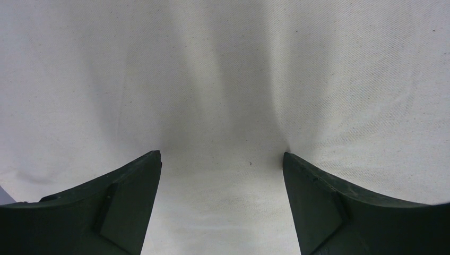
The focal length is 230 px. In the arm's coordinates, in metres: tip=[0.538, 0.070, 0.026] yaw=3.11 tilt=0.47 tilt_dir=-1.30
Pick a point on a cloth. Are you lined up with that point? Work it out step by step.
Cloth: pixel (224, 82)
Where the gripper would land: (222, 152)
Offset right in the picture ≈ 0.001 m
Offset up in the picture ≈ 0.048 m
Picture right, in the arm's axes = (cos(yaw), sin(yaw)) = (cos(3.11), sin(3.11)) = (-1.000, 0.032)
Picture up, in the arm's axes = (-sin(yaw), cos(yaw)) = (-0.032, -1.000)
Move = offset right * picture right + offset up * picture up = 0.001 * (-1.000, 0.032) + 0.048 * (-0.032, -1.000) = (-0.003, -0.048) m
Goal = tip + move = (0.538, 0.070) + (-0.003, -0.048) = (0.535, 0.022) m
Distance to move = sqrt((-0.003)^2 + (-0.048)^2) = 0.048 m
Lined up (within 0.02 m)? 0.048 >= 0.02, so no
